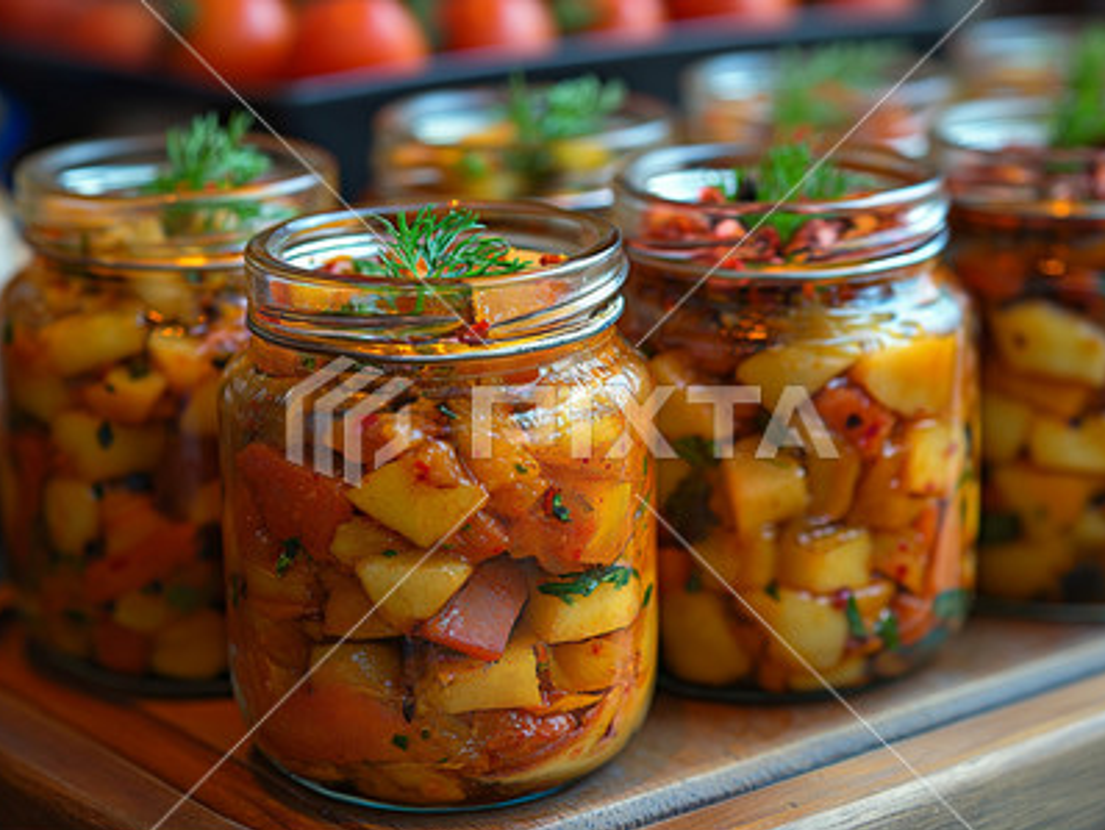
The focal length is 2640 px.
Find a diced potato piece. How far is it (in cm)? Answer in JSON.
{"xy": [415, 503], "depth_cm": 48.8}
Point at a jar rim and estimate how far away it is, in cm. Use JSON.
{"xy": [437, 317], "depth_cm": 49.0}
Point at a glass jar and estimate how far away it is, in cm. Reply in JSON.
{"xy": [440, 514], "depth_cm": 48.8}
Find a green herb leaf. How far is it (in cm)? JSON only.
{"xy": [1095, 95], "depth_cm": 66.5}
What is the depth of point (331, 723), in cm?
51.0
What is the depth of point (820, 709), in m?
0.567
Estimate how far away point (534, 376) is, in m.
0.503
